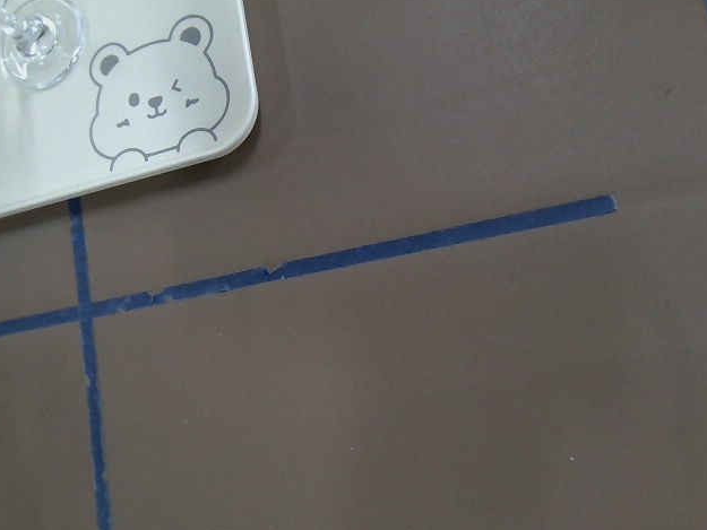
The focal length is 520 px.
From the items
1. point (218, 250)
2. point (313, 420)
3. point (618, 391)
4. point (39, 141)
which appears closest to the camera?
point (618, 391)

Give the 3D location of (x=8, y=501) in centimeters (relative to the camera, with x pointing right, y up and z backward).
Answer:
(-22.8, -15.6, -34.3)

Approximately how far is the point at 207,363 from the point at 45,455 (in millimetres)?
130

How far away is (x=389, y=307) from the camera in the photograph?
298mm

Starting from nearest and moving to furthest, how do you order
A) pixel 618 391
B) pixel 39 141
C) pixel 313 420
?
pixel 618 391 → pixel 313 420 → pixel 39 141

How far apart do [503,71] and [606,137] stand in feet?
0.22

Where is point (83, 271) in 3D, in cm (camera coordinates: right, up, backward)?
(-18.0, -0.4, -34.7)

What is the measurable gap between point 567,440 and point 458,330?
0.08 meters

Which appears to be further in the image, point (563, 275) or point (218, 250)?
point (218, 250)

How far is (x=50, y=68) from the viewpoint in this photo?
1.204ft

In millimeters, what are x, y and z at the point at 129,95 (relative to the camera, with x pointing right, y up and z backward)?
(-151, 114, -350)

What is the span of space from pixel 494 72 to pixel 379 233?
112 mm

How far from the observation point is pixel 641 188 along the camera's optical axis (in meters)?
0.27

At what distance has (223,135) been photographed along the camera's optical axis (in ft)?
1.08

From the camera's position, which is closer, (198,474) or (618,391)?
(618,391)

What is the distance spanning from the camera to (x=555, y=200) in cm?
28.3

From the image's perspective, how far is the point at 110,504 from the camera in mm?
326

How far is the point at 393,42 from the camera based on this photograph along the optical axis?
313 mm

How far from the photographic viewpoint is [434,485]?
0.28 metres

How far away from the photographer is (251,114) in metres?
0.32

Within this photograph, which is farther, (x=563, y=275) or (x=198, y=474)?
(x=198, y=474)

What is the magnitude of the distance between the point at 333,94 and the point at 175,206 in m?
0.12

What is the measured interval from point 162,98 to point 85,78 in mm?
65
